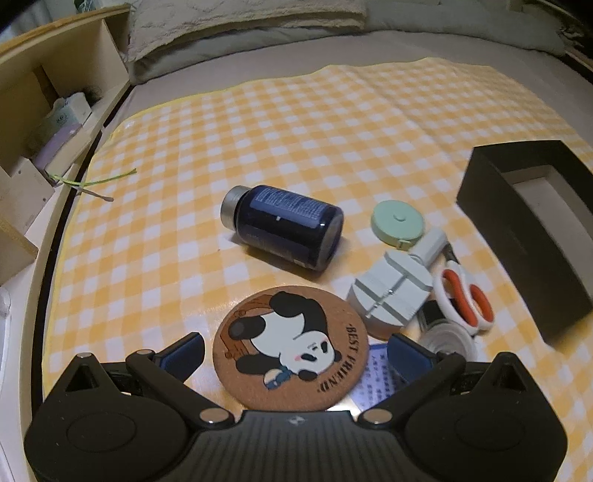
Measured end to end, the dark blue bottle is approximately 3.9 inches.
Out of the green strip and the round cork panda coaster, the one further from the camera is the green strip.
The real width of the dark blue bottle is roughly 1.9 inches.
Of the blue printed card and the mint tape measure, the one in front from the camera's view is the blue printed card.
